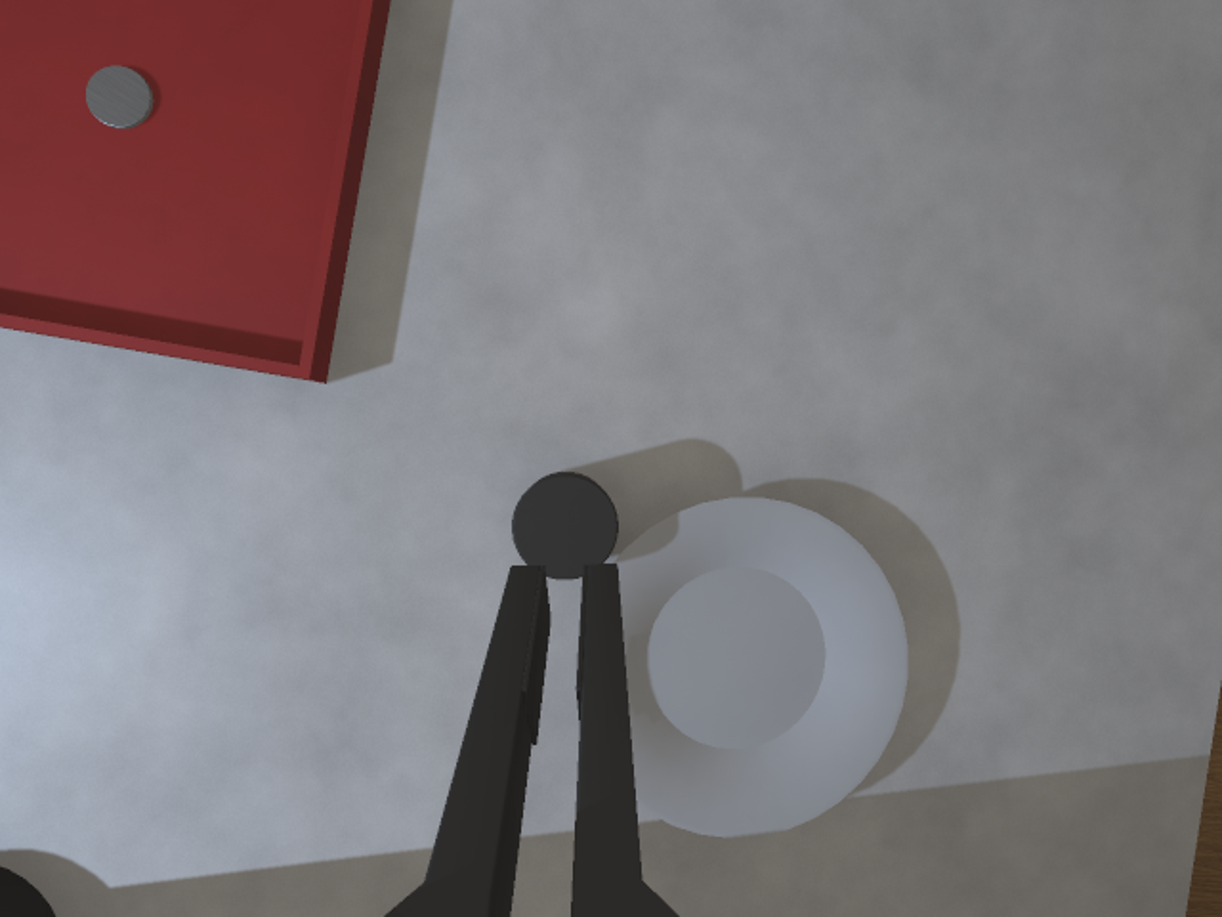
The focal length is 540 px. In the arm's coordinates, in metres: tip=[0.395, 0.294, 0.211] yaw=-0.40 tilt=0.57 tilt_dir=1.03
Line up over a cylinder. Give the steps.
Cylinder: at (564, 524)
Where the gripper would land: (567, 517)
Error right in the image ≈ -0.001 m
Error up in the image ≈ -0.003 m
Image right, in the arm's axes = (cos(yaw), sin(yaw)) = (cos(-0.40), sin(-0.40)) = (0.921, -0.389)
Image up, in the arm's axes = (-sin(yaw), cos(yaw)) = (0.389, 0.921)
Move = error right × image right + error up × image up = -0.001 × (0.921, -0.389) + (-0.003) × (0.389, 0.921) = (-0.002, -0.002) m
New position = tip + move = (0.395, 0.294) + (-0.002, -0.002) = (0.393, 0.292) m
Distance to move = √((-0.002)² + (-0.002)²) = 0.003 m
Lined up before the move (within 0.02 m)? 0.003 < 0.02, so yes
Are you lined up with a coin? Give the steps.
Coin: at (119, 98)
Where the gripper would land: (567, 517)
Error right in the image ≈ -0.186 m
Error up in the image ≈ 0.180 m
Image right, in the arm's axes = (cos(yaw), sin(yaw)) = (cos(-0.40), sin(-0.40)) = (0.921, -0.389)
Image up, in the arm's axes = (-sin(yaw), cos(yaw)) = (0.389, 0.921)
Move = error right × image right + error up × image up = -0.186 × (0.921, -0.389) + 0.180 × (0.389, 0.921) = (-0.101, 0.238) m
New position = tip + move = (0.395, 0.294) + (-0.101, 0.238) = (0.294, 0.532) m
Distance to move = √((-0.101)² + 0.238²) = 0.259 m
Lined up (within 0.02 m)? 0.259 ≥ 0.02, so no
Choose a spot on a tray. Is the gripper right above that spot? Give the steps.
Tray: at (186, 178)
Where the gripper would land: (567, 517)
Error right in the image ≈ -0.161 m
Error up in the image ≈ 0.148 m
Image right, in the arm's axes = (cos(yaw), sin(yaw)) = (cos(-0.40), sin(-0.40)) = (0.921, -0.389)
Image up, in the arm's axes = (-sin(yaw), cos(yaw)) = (0.389, 0.921)
Move = error right × image right + error up × image up = -0.161 × (0.921, -0.389) + 0.148 × (0.389, 0.921) = (-0.091, 0.199) m
New position = tip + move = (0.395, 0.294) + (-0.091, 0.199) = (0.304, 0.493) m
Distance to move = √((-0.091)² + 0.199²) = 0.219 m
Lined up (within 0.02 m)? 0.219 ≥ 0.02, so no
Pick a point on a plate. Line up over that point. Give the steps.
Plate: at (755, 665)
Where the gripper would land: (567, 517)
Error right in the image ≈ 0.087 m
Error up in the image ≈ -0.076 m
Image right, in the arm's axes = (cos(yaw), sin(yaw)) = (cos(-0.40), sin(-0.40)) = (0.921, -0.389)
Image up, in the arm's axes = (-sin(yaw), cos(yaw)) = (0.389, 0.921)
Move = error right × image right + error up × image up = 0.087 × (0.921, -0.389) + (-0.076) × (0.389, 0.921) = (0.051, -0.104) m
New position = tip + move = (0.395, 0.294) + (0.051, -0.104) = (0.446, 0.190) m
Distance to move = √(0.051² + (-0.104)²) = 0.116 m
Lined up before the move (within 0.02 m)? 0.116 ≥ 0.02, so no
